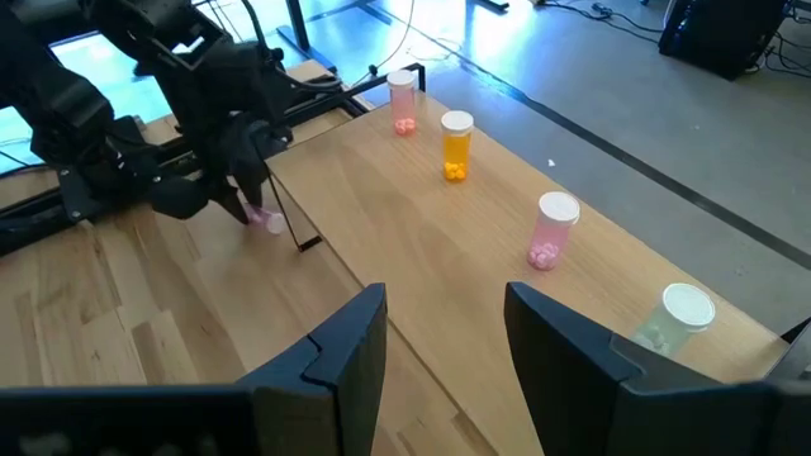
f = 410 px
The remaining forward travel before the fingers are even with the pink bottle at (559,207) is 164 millimeters.
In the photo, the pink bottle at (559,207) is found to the right of the gripper.
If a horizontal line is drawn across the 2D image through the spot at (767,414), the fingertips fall above it.
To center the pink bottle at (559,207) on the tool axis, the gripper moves 85 millimeters to the right and 26 millimeters down.
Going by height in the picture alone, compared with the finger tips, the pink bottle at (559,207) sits higher.
